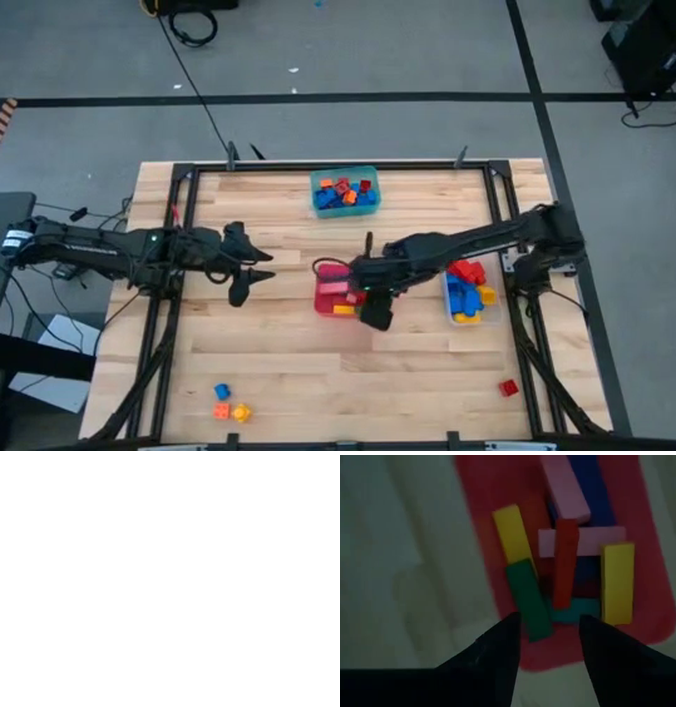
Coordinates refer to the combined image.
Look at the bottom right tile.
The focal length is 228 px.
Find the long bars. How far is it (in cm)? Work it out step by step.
Pixel: (565, 560)
Edge pixels: (554, 563), (575, 564)
Span in the image = √((575 − 554)² + (564 − 563)²) = 21 px
Actual span ≈ 1.7 cm
Depth = focal length × actual span ÷ span in the image = 228 × 1.7 ÷ 21 = 18.5 cm
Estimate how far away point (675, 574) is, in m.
0.222
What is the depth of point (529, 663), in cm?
17.5
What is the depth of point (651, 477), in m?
0.216
